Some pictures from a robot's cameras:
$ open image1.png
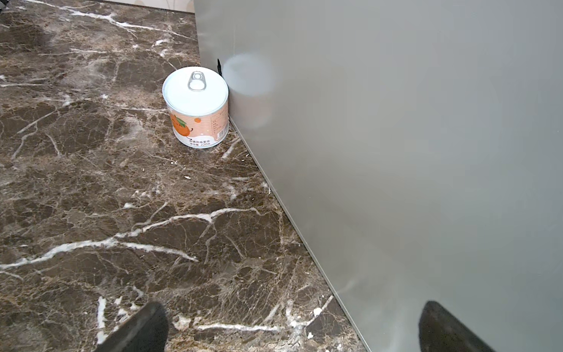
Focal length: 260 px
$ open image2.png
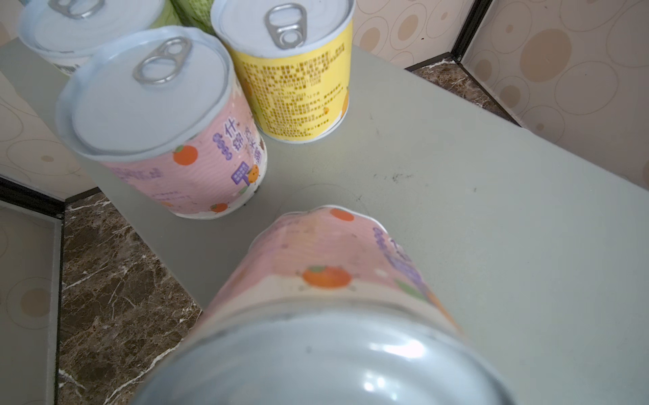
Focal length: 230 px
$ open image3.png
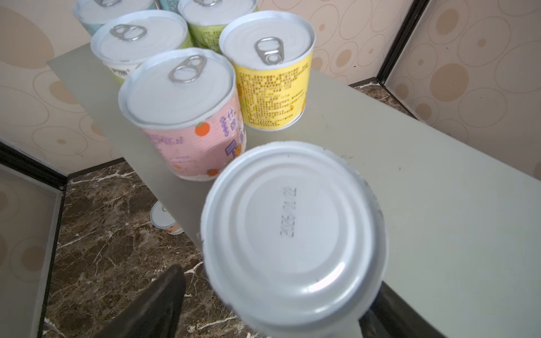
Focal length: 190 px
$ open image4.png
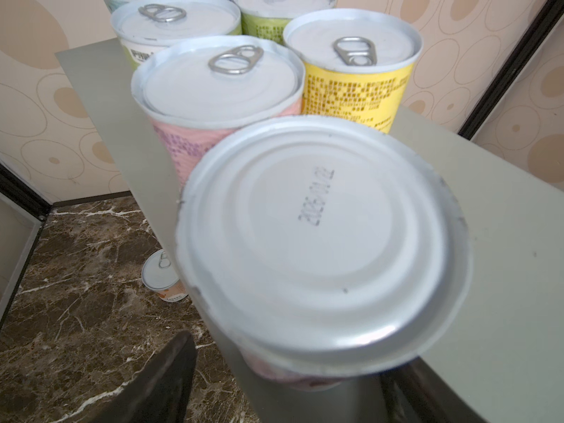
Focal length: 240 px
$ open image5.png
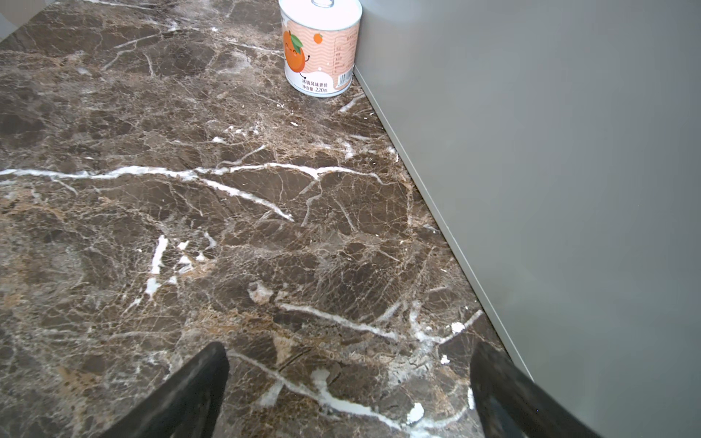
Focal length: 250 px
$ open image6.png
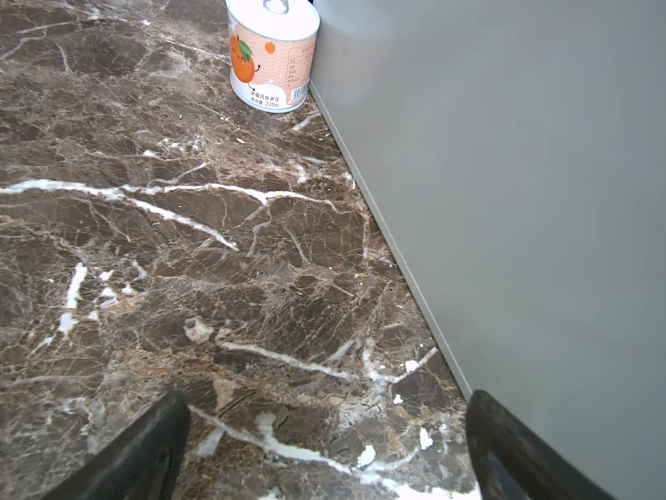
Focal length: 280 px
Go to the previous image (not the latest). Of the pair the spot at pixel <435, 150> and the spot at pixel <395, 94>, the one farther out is the spot at pixel <395, 94>.
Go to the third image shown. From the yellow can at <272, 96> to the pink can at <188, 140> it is 7.2 centimeters.
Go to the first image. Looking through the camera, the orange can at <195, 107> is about 30.3 centimeters away.
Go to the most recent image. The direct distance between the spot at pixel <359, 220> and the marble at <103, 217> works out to 18.1 centimeters.
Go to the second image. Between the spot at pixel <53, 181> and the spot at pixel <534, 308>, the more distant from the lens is the spot at pixel <53, 181>.
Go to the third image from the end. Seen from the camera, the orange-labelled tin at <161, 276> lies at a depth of 42.1 centimeters.
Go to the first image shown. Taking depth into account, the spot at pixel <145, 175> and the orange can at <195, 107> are 10.0 centimeters apart.
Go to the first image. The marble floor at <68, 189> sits 29.7 centimeters from the camera.
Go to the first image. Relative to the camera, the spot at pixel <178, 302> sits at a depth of 26.2 centimeters.
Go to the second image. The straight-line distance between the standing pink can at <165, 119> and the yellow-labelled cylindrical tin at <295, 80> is 6.2 centimeters.
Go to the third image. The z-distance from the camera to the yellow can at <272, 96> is 14.9 centimeters.
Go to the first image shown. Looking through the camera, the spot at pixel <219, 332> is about 25.5 centimeters away.
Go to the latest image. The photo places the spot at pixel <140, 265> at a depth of 17.3 centimeters.
